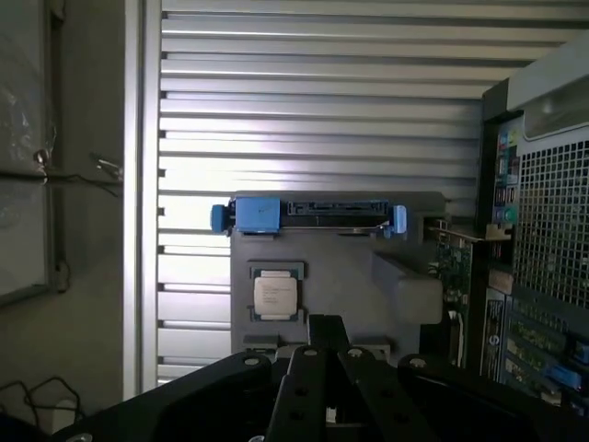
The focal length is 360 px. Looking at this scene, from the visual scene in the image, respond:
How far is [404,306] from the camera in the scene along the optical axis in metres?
0.23

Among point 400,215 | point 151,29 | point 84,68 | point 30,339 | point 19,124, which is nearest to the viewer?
point 400,215

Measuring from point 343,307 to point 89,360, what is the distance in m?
1.22

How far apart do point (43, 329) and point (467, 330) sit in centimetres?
141.3

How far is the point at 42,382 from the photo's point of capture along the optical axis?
1261mm

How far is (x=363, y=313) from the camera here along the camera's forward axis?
1.215 feet

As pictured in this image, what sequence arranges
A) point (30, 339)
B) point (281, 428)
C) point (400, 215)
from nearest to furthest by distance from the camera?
point (281, 428)
point (400, 215)
point (30, 339)

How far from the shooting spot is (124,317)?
1.253 ft

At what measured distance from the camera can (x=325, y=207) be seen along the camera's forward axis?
21.8 cm

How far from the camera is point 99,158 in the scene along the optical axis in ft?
3.80

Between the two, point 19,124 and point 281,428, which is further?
point 19,124

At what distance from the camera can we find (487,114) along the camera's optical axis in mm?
341

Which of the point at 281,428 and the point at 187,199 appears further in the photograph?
the point at 187,199

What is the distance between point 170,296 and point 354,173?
232 millimetres

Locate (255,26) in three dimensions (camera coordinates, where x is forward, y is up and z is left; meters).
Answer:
(0.367, 0.203, 0.039)

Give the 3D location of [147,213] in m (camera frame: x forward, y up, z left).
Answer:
(0.378, 0.013, 0.153)

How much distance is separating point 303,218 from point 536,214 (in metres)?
0.20

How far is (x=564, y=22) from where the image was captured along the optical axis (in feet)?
1.18

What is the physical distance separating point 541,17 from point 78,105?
1250 millimetres

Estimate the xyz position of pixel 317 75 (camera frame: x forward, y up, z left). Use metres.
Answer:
(0.369, 0.152, -0.025)

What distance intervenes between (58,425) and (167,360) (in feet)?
4.05

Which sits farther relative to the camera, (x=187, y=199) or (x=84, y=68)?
(x=84, y=68)

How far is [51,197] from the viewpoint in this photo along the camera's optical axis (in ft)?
3.75
